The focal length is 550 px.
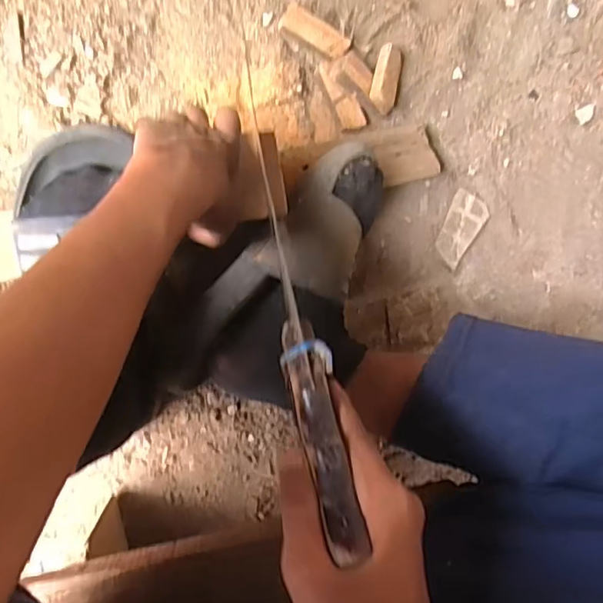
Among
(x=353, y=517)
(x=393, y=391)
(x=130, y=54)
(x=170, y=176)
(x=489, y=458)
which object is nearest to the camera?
(x=353, y=517)

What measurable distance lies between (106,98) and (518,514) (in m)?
0.479

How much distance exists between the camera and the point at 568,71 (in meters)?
0.605

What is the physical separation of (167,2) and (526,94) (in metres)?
0.382

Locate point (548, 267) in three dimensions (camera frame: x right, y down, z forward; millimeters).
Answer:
(273, -38, 609)

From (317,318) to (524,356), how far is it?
0.537 feet

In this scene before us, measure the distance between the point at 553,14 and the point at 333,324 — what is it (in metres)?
0.443

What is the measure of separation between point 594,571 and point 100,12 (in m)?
0.586

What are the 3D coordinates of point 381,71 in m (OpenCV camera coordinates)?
(0.078, -0.226, 0.541)

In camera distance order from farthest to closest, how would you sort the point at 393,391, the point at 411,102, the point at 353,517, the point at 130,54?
the point at 411,102, the point at 130,54, the point at 393,391, the point at 353,517

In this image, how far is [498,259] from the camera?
0.593 metres

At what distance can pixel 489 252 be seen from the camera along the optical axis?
59.0 centimetres

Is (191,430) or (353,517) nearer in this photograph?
(353,517)

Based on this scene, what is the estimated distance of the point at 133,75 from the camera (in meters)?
0.511

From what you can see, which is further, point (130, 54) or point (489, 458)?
point (130, 54)

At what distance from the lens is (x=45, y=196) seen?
0.391 meters

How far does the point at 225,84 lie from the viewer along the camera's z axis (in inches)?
20.91

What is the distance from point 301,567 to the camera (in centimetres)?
25.2

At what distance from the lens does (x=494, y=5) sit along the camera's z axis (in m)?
0.589

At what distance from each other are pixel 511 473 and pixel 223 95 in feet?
1.352

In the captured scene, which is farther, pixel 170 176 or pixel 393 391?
pixel 393 391

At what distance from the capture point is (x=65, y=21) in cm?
50.1

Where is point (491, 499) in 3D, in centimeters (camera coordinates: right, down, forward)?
(12.9, 13.5, 37.6)
